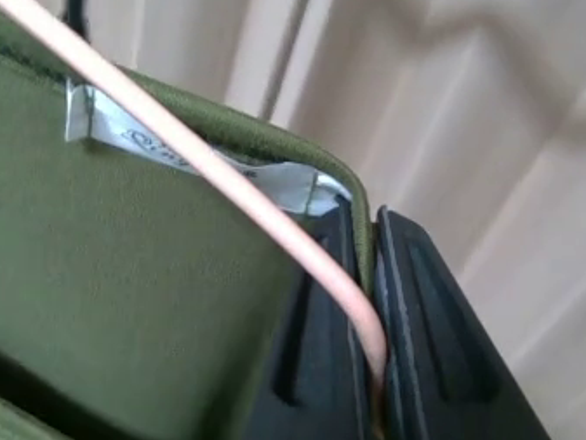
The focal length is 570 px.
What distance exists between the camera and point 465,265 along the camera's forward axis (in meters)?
0.631

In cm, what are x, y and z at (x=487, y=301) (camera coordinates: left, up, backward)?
(-22.4, -9.4, -63.7)

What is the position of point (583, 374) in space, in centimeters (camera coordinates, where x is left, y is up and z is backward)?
(-32.3, -17.2, -60.5)

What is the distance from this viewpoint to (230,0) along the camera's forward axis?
1.858 feet

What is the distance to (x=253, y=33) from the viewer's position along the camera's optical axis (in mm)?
603

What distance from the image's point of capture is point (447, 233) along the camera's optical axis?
62.8 cm

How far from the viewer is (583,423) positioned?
24.85 inches

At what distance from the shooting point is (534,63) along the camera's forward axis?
19.57 inches

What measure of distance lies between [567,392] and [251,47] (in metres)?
0.521

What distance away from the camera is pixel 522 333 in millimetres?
628

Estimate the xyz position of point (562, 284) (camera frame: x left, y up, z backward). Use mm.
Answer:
(-280, -67, -573)

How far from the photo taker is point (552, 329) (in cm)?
60.3

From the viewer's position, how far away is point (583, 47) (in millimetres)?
465
